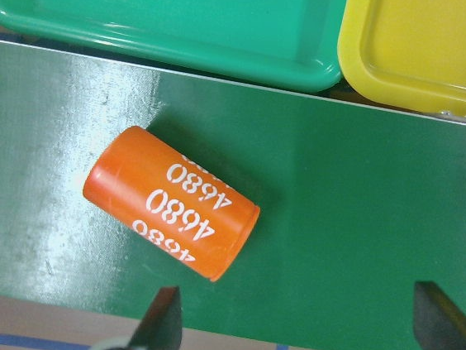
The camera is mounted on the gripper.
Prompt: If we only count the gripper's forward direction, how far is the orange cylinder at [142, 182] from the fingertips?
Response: It's 2.8 cm.

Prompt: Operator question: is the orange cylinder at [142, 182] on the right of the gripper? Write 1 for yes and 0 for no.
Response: 0

